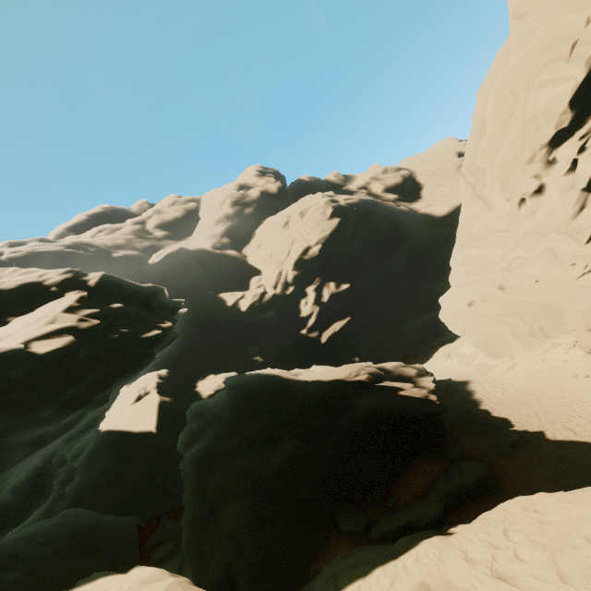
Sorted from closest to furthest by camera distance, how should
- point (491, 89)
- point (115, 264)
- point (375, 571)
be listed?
point (375, 571), point (491, 89), point (115, 264)

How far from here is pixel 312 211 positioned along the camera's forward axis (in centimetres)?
6188

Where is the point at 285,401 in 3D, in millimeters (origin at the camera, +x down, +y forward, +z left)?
(7229, 20203, 663)

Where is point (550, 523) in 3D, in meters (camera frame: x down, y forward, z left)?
(4.46, 5.79, -5.00)

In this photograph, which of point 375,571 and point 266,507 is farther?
point 266,507

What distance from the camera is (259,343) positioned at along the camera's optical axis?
5212 centimetres

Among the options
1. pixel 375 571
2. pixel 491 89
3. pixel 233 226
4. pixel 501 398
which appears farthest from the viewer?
pixel 233 226

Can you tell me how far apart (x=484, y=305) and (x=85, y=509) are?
1522 inches

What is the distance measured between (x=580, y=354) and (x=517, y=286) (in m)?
7.27

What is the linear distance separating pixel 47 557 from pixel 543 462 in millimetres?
29116

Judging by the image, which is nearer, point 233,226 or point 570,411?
point 570,411

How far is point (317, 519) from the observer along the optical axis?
1573 cm

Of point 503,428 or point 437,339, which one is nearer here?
point 503,428

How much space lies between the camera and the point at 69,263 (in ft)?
195

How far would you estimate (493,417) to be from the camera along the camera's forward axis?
19.2m

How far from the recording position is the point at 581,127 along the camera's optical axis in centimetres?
1917

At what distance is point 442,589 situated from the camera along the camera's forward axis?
17.4 ft

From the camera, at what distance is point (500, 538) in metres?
5.79

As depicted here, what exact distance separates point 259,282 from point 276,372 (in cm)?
3911

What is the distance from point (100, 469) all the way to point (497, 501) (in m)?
35.2

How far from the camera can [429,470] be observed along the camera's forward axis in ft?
51.7

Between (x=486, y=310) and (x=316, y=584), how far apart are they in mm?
26409

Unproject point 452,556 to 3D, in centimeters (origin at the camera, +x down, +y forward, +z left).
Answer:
(522, 591, -315)
